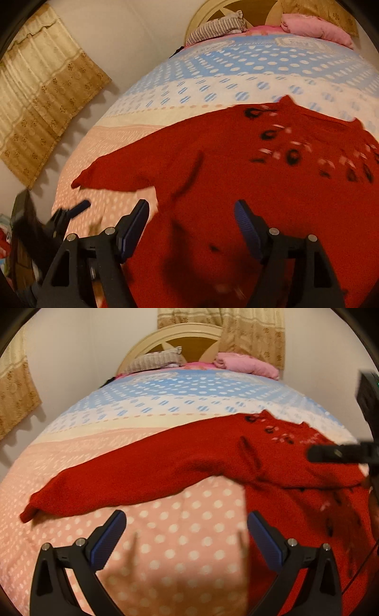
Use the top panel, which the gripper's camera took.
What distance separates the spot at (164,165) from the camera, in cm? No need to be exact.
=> ~22 centimeters
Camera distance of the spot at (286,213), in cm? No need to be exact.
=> ~12 centimeters
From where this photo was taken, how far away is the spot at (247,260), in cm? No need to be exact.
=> ~10 centimeters
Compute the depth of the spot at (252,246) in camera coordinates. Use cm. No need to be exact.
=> ~7 centimeters
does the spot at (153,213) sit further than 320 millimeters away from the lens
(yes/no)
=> No
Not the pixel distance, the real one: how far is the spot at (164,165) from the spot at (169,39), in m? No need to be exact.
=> ~2.09 meters
